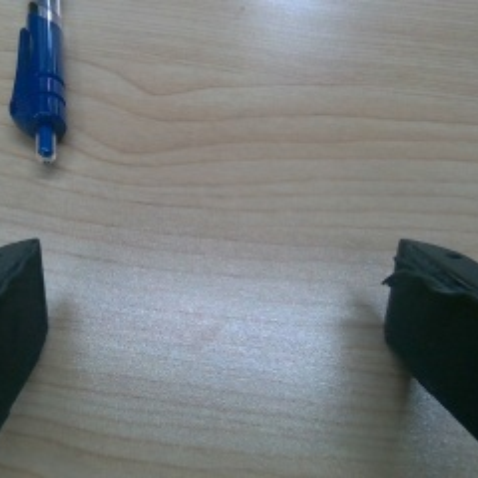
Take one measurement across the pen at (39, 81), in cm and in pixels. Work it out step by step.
Real size ≈ 1.6 cm
Endpoints: (14, 81), (64, 81)
Size in the image = 64 - 14 = 50 px
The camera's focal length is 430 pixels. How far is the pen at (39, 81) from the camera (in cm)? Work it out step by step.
Distance = focal length · real size / size in the image = 430 · 1.6 / 50 = 13.8 cm
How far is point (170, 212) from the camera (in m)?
0.120
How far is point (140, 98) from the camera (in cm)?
13.9
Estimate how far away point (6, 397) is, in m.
0.074
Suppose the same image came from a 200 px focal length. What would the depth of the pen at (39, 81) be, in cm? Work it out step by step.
Distance = focal length · real size / size in the image = 200 · 1.6 / 50 = 6.4 cm
